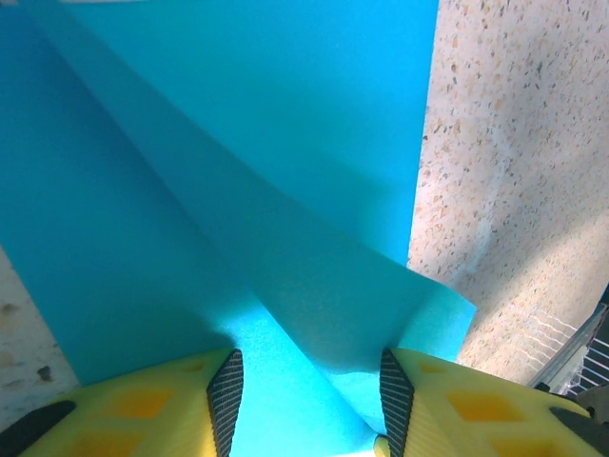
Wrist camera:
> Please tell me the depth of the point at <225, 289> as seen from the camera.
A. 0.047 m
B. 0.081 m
B
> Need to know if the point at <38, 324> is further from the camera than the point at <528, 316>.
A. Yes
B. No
B
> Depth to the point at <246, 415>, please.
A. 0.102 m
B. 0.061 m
A
